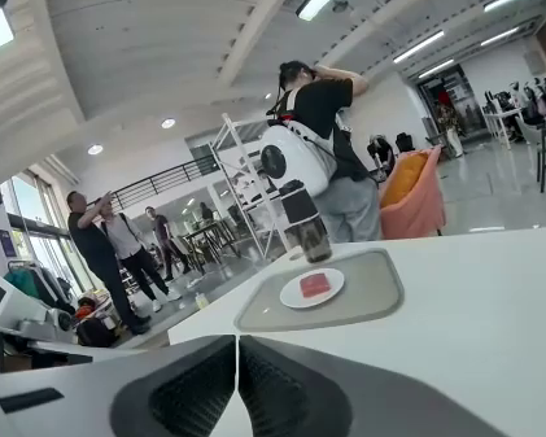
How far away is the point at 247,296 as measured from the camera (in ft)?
1.85

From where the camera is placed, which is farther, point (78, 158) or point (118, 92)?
point (78, 158)

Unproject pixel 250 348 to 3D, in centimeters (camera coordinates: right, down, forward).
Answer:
(-1.0, 6.7, 8.9)

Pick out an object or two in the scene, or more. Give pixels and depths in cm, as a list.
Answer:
- plate (295, 293): 44.9 cm
- tray (378, 288): 35.0 cm

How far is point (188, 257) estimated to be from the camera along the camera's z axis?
3260mm

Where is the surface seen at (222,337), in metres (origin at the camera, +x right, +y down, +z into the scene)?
(-0.027, 0.066, 0.094)

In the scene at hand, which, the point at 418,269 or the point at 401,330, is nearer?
the point at 401,330

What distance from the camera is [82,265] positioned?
3958mm

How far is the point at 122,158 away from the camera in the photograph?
3.96m

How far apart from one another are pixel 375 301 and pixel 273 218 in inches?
69.95

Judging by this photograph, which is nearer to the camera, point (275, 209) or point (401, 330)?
point (401, 330)

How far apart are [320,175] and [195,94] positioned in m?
2.43

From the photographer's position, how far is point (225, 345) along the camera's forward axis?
0.09m

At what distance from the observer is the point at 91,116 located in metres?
1.57

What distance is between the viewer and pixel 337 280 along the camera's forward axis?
0.43 metres

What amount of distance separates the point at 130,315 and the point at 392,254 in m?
2.51

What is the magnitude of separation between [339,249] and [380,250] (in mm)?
149

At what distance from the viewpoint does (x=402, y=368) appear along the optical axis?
18.2 cm
